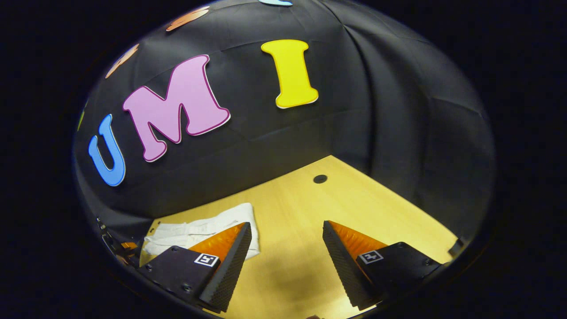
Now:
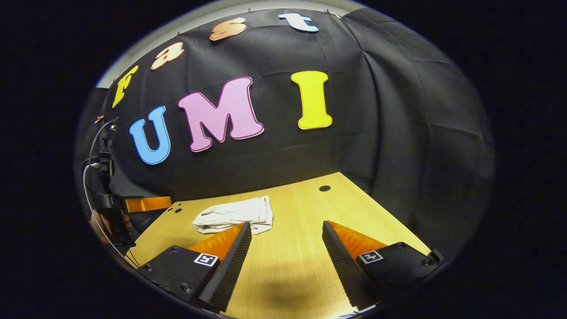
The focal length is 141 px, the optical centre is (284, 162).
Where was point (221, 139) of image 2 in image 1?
[177, 139]
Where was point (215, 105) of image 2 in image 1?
[163, 97]
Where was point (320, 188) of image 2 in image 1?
[314, 180]
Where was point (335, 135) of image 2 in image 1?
[323, 113]
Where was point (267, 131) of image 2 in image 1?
[235, 117]
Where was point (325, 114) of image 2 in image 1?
[309, 87]
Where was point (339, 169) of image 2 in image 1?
[331, 151]
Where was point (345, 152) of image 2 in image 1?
[335, 132]
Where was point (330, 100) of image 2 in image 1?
[313, 71]
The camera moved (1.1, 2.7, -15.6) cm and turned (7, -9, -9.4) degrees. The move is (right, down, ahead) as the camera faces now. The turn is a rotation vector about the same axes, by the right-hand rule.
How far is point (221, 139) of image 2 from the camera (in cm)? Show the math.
In image 1: (177, 139)
Lens distortion: too large to triangulate
Depth by eye ≈ 59.9 cm
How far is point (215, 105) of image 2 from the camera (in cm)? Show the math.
In image 1: (163, 97)
Lens distortion: too large to triangulate
Depth by eye ≈ 52.8 cm
